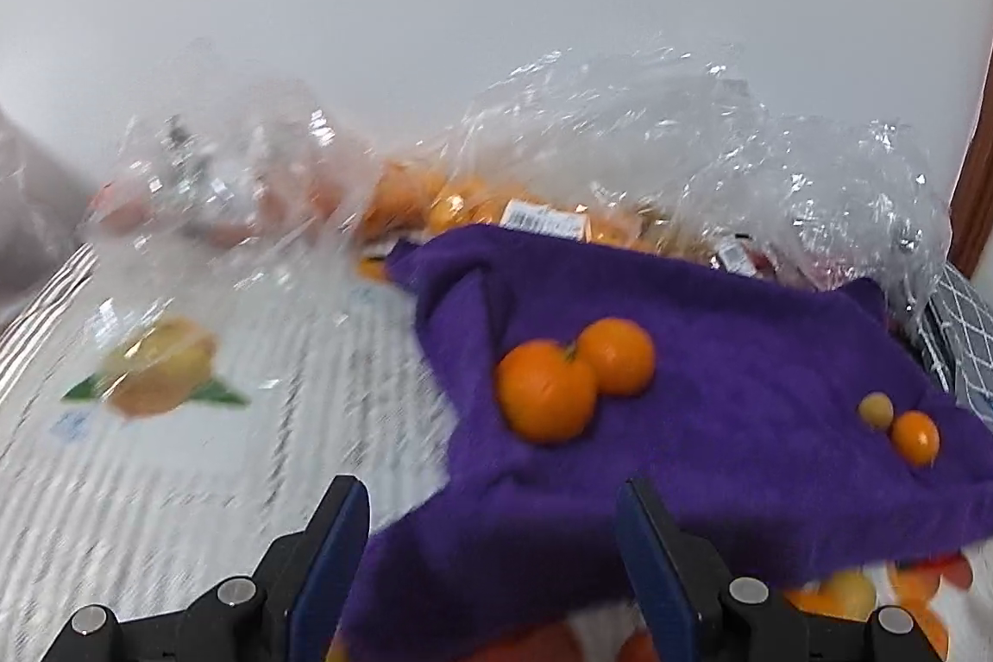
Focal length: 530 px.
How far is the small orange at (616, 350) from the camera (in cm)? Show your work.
Physical size ≈ 4.0 cm
Edge pixels: (597, 321), (642, 390)
Size in the image = √((642 − 597)² + (390 − 321)²) = 82 px
Depth = focal length × physical size ÷ size in the image = 530 × 4.0 ÷ 82 = 25.9 cm
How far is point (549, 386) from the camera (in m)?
0.203
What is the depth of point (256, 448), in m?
0.189
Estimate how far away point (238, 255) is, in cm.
26.6
